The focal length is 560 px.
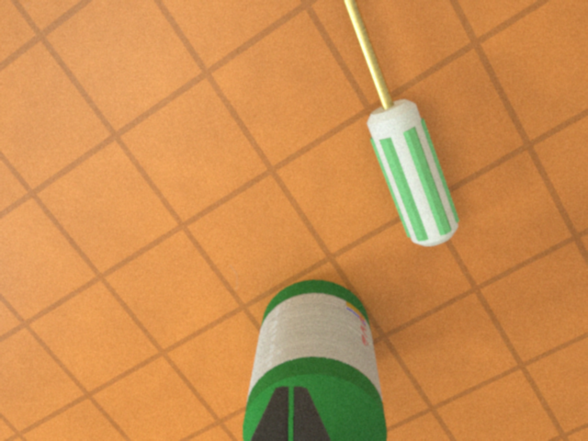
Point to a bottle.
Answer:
(320, 359)

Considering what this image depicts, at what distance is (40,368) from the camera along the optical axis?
302 mm

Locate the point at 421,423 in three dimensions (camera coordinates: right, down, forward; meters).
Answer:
(0.069, 0.110, 0.304)

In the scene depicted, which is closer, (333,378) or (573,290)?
(333,378)

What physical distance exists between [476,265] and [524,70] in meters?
0.093

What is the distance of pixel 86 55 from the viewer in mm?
245

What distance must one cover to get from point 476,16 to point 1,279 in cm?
25.9

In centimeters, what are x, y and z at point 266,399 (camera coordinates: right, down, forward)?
(-1.0, 6.5, 20.4)

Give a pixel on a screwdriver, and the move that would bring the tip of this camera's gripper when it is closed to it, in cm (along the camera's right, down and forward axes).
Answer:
[406,153], offset (4.7, -7.0, 9.8)

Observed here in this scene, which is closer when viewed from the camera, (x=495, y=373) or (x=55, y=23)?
(x=55, y=23)

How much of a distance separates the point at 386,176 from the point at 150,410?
18.4cm

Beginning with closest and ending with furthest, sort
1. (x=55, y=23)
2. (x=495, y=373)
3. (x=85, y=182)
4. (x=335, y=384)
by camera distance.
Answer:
(x=335, y=384)
(x=55, y=23)
(x=85, y=182)
(x=495, y=373)

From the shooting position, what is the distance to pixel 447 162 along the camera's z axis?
25.5 centimetres

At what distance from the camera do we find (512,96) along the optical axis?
244 millimetres

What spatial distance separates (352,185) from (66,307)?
0.525ft

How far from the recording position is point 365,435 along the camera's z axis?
198mm

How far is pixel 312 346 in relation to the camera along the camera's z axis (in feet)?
0.722

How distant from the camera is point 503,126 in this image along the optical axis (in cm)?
24.8

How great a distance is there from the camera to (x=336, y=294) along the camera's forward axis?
10.48 inches
